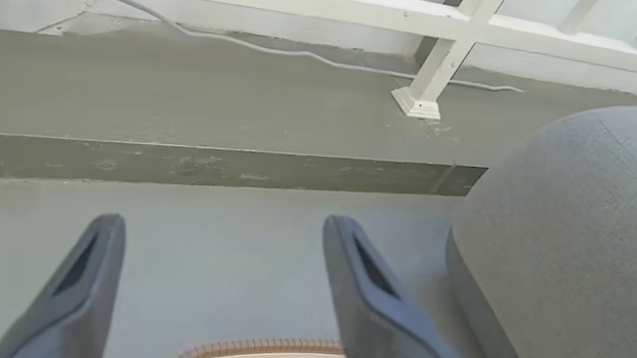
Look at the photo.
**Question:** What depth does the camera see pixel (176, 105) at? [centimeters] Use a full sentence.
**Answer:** Pixel (176, 105) appears at a camera distance of 74.5 centimeters.

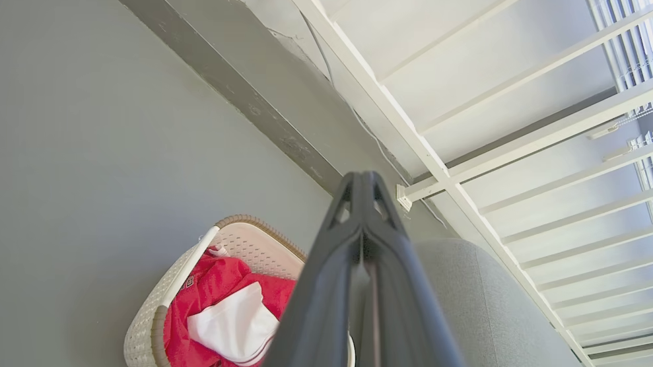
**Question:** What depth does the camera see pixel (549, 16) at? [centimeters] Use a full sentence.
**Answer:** Pixel (549, 16) appears at a camera distance of 80.9 centimeters.

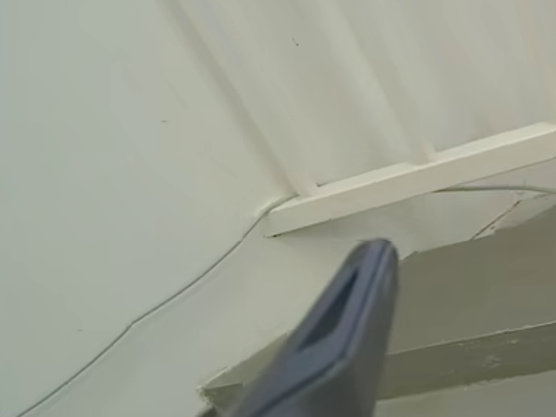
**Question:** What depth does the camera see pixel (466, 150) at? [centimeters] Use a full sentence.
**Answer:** Pixel (466, 150) appears at a camera distance of 86.7 centimeters.

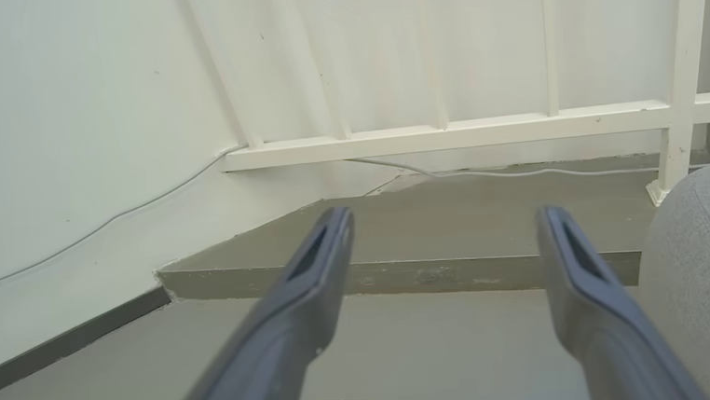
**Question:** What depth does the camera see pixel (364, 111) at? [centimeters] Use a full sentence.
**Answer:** Pixel (364, 111) appears at a camera distance of 107.4 centimeters.

